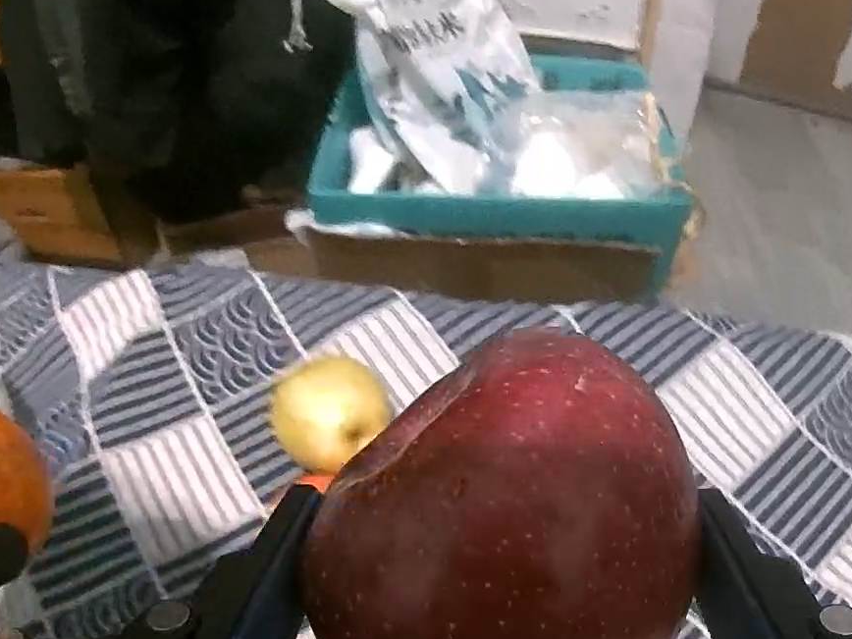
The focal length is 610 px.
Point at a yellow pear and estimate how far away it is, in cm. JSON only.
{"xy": [330, 404], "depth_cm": 28.1}
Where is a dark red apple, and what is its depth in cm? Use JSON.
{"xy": [499, 568], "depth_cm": 7.3}
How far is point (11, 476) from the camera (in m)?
0.127
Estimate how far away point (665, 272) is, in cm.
58.7
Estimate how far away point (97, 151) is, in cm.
55.2
